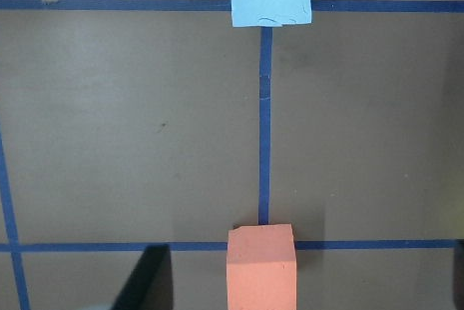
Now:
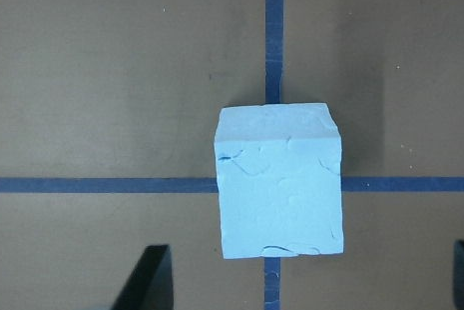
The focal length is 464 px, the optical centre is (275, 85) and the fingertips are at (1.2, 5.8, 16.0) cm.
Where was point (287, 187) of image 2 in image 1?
out of view
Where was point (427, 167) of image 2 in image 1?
out of view
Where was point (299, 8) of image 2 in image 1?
out of view
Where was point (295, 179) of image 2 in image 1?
out of view
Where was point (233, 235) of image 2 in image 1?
[239, 10]
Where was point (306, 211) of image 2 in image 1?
out of view
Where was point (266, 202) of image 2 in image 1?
out of view
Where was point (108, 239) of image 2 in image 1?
[148, 45]
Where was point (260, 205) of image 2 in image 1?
out of view
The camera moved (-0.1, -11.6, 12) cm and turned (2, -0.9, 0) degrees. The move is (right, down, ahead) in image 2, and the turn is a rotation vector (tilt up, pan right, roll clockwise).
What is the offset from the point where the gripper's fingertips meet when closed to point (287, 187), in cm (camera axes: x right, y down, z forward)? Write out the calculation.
In image 1: out of view, so can't triangulate
Depth by eye ≈ 21.8 cm
Right of the camera = (x - centre x) · depth / focal length = (287 - 275) · 21.8 / 464 = 0.6 cm
Down from the camera = (y - centre y) · depth / focal length = (187 - 85) · 21.8 / 464 = 4.8 cm
Offset = (right, down, depth) - fingertips = (0.6, 4.8, 21.8) - (1.2, 5.8, 16.0) = (-0.6, -1.0, 5.8) cm
Is that point where the fingertips would close? no
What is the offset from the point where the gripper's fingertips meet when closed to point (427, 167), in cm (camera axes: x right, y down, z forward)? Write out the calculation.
In image 1: out of view, so can't triangulate
Depth by eye ≈ 28.1 cm
Right of the camera = (x - centre x) · depth / focal length = (427 - 275) · 28.1 / 464 = 9.2 cm
Down from the camera = (y - centre y) · depth / focal length = (167 - 85) · 28.1 / 464 = 5.0 cm
Offset = (right, down, depth) - fingertips = (9.2, 5.0, 28.1) - (1.2, 5.8, 16.0) = (8.0, -0.8, 12.1) cm
Is that point where the fingertips would close? no
